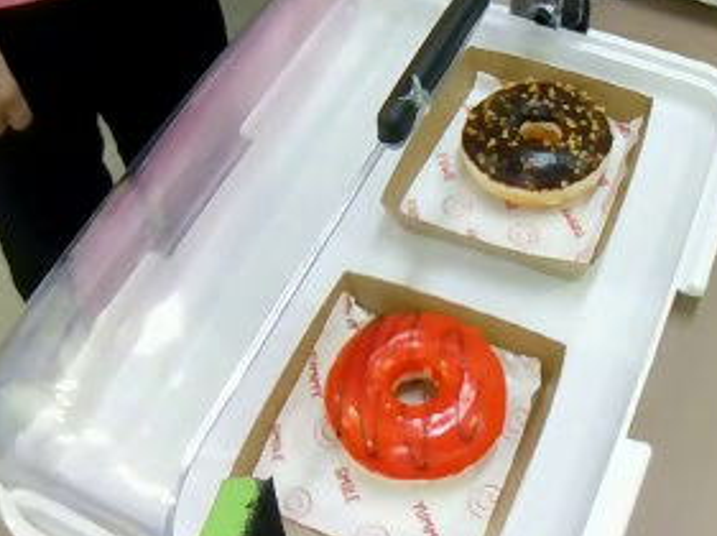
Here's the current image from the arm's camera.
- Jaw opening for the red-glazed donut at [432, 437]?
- 91 millimetres.
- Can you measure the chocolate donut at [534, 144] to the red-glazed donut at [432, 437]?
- 209 millimetres.
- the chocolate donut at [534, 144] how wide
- 93 millimetres.
